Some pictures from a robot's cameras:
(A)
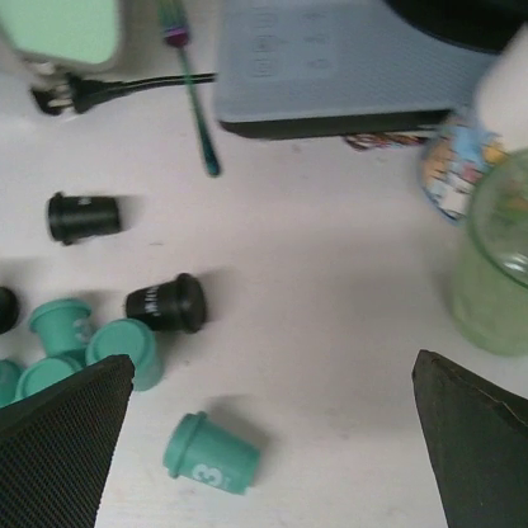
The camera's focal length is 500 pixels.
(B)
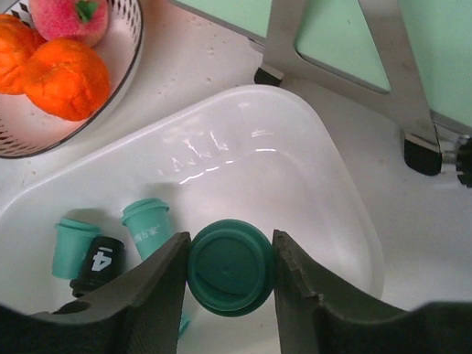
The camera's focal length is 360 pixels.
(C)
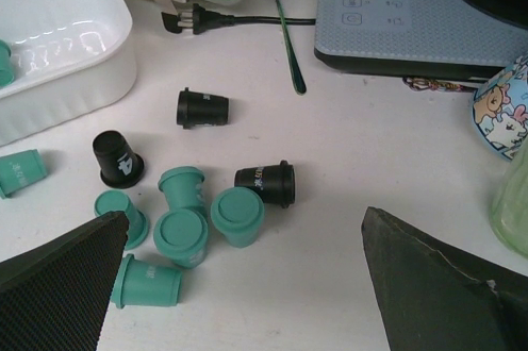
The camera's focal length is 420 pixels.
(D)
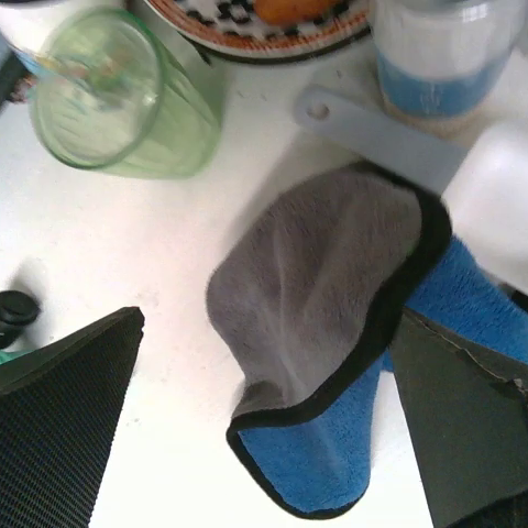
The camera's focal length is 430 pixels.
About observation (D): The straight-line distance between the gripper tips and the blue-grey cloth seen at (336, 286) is 5 cm.
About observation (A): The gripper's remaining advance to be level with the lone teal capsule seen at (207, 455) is 2 cm.
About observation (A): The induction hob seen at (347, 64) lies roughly 26 cm from the fingertips.
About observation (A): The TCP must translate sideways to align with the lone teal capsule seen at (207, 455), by 3 cm left.
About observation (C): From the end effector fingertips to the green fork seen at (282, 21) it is 35 cm.
